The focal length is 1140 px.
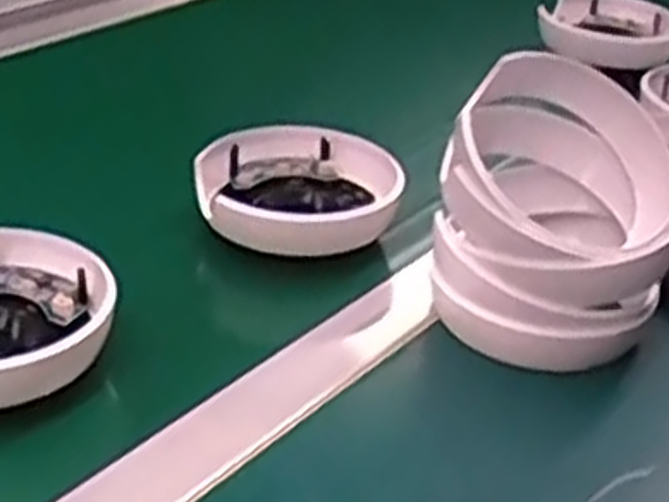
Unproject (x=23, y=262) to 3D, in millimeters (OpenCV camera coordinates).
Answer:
(-155, 5, 571)

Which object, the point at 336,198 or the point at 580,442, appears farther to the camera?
the point at 336,198

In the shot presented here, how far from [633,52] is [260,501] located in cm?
61.1

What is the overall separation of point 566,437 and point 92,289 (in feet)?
0.77

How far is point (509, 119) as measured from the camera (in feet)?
2.02

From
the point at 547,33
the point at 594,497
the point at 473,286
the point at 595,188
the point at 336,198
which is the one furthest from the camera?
the point at 547,33

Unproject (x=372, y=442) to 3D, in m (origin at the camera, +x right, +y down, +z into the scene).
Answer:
(0.017, 0.085, 0.512)

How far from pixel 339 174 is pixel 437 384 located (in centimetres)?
17.5

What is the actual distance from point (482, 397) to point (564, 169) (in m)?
0.14

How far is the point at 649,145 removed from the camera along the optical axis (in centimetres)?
58.7

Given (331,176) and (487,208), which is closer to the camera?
(487,208)

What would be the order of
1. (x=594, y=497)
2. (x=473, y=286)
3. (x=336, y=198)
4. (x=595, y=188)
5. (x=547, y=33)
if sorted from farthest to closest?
1. (x=547, y=33)
2. (x=336, y=198)
3. (x=595, y=188)
4. (x=473, y=286)
5. (x=594, y=497)

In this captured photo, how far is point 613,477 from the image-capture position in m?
0.51

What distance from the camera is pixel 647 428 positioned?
1.758ft

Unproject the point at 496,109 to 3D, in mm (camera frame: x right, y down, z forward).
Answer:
(87, -76, 612)

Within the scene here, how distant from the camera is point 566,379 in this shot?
56.6 centimetres

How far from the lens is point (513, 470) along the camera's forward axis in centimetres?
50.6

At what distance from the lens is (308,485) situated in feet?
1.58

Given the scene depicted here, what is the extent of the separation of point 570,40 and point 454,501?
0.56m

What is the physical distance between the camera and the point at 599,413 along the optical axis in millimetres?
543

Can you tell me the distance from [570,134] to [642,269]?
106 millimetres

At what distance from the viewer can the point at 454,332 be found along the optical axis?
587mm

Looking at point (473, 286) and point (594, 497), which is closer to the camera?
point (594, 497)
